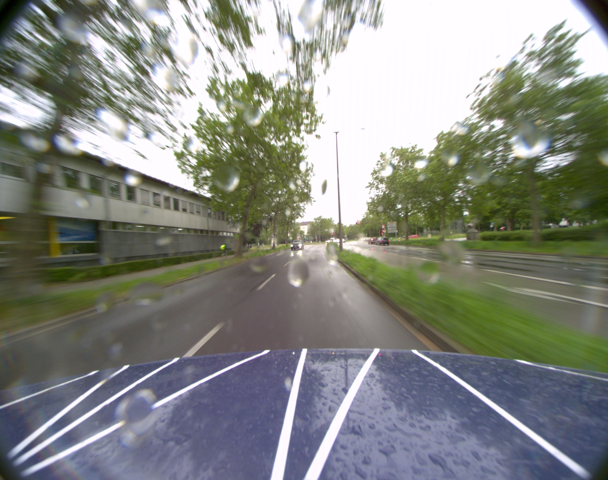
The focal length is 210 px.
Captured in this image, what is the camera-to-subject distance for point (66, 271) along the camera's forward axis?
10892 millimetres

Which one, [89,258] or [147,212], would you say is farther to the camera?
[147,212]

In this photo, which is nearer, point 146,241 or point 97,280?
point 97,280

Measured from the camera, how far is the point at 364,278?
24.4 feet

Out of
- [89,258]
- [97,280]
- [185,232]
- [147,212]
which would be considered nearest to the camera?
[97,280]

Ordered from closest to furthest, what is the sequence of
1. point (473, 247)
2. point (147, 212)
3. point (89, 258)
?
point (89, 258) → point (473, 247) → point (147, 212)

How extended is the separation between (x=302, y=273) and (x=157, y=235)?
1994 cm

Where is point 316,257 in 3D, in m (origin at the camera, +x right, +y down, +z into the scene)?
(1.02, 1.35, 19.42)

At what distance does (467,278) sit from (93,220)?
23.6m

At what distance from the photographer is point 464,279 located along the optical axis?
7631 millimetres

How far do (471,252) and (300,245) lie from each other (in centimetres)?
2227

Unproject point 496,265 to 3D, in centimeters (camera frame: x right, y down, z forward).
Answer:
(932, 111, 1040)

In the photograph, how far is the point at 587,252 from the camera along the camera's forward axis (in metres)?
11.7

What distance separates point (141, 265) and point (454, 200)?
104 ft

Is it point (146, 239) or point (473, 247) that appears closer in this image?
point (473, 247)

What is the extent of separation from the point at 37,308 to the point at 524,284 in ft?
42.9

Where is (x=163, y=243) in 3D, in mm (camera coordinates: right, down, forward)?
(-15658, 141, 23580)

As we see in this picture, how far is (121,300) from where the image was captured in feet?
20.8

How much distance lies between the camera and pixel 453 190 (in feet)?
77.0

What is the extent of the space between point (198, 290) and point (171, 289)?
1210 mm

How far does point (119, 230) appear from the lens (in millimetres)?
21742

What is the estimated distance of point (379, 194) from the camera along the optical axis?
40150 mm

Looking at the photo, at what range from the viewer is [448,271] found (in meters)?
9.26
